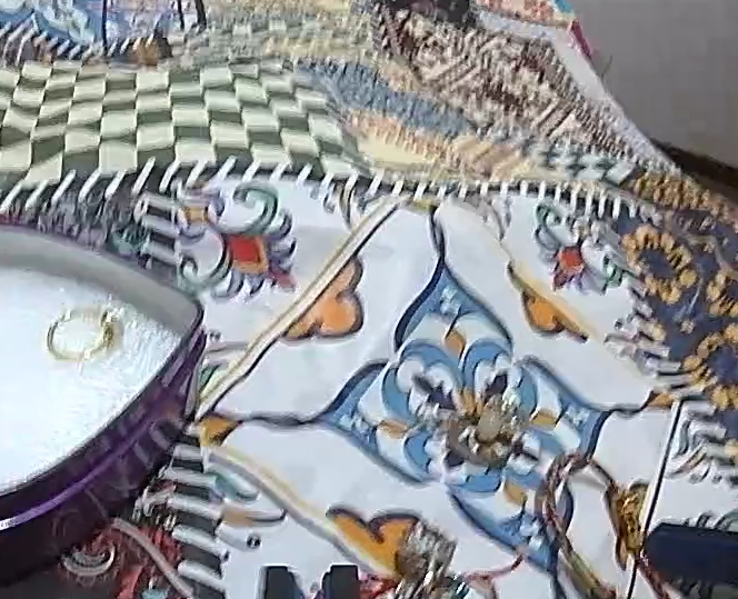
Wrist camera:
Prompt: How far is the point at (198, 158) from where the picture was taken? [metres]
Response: 0.249 metres

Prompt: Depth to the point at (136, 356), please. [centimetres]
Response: 17.2 centimetres

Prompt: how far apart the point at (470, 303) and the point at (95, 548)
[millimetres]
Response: 156 millimetres

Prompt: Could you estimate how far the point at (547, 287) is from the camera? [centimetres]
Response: 27.3 centimetres

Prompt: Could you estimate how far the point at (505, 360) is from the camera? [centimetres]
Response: 24.6 centimetres

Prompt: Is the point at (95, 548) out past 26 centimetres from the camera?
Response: no

